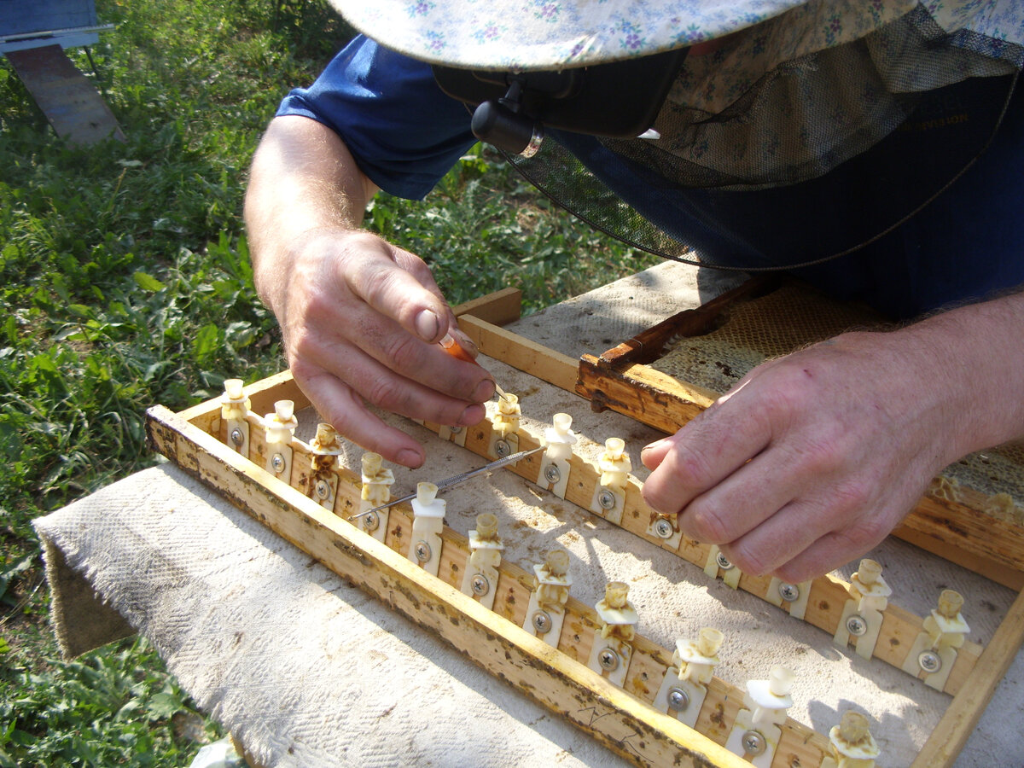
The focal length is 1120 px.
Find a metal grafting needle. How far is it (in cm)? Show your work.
Pixel: (456, 478)
Edge pixels: (347, 519), (542, 447)
Apparent size = √((542 − 347)² + (519 − 447)²) = 208 px
True size ≈ 12.0 cm
Distance from the camera = focal length × true size / apparent size = 1120 × 12.0 / 208 = 64.6 cm
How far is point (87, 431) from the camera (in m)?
0.92
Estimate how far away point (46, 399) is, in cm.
92.9
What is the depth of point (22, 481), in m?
0.87
